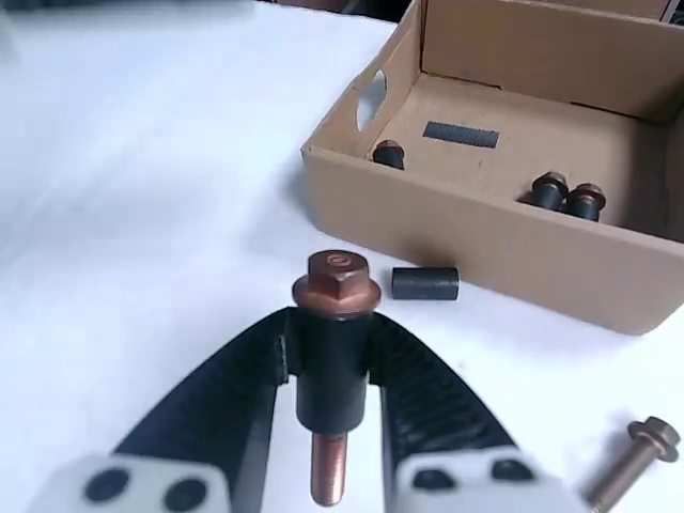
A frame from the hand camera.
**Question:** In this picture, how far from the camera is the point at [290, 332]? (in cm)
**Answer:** 12.6 centimetres

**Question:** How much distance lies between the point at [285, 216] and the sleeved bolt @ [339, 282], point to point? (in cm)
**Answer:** 19.5 centimetres

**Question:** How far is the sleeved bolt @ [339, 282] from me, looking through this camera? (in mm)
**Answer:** 117 millimetres

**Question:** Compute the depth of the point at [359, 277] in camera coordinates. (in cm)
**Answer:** 12.1 centimetres

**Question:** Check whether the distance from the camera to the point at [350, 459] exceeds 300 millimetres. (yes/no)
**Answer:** No

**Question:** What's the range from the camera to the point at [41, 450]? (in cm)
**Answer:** 22.3 centimetres

